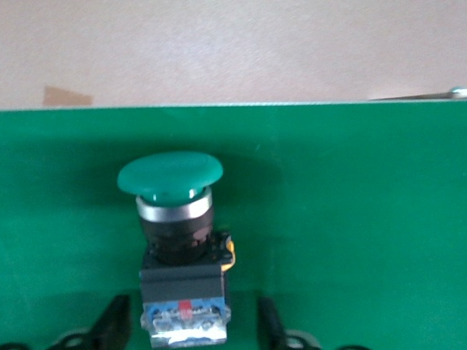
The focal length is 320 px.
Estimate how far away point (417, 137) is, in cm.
13.4
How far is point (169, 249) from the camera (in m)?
0.121
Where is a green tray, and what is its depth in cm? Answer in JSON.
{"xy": [346, 201], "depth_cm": 14.0}
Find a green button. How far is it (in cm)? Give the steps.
Position in the image: (166, 179)
Edge pixels: (117, 183), (222, 175)
Apparent size = sqrt((222 - 117)^2 + (183 - 175)^2) = 105 px
Actual size ≈ 4.0 cm
Depth = focal length * actual size / apparent size = 320 * 4.0 / 105 = 12.2 cm
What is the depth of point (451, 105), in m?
0.131
